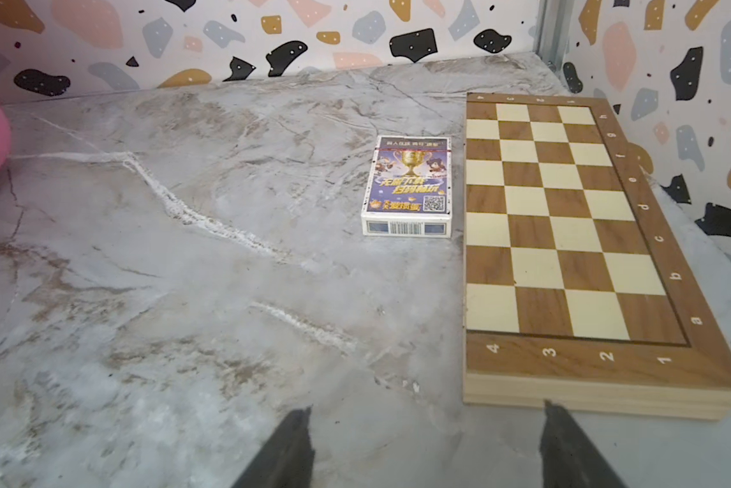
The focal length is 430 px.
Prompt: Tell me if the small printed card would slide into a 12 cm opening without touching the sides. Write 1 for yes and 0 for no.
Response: 1

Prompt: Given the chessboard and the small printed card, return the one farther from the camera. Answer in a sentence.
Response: Of the pair the chessboard and the small printed card, the one farther out is the small printed card.

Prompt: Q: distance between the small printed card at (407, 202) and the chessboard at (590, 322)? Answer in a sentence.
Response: A straight line from the small printed card at (407, 202) to the chessboard at (590, 322) would be 13.1 cm long.

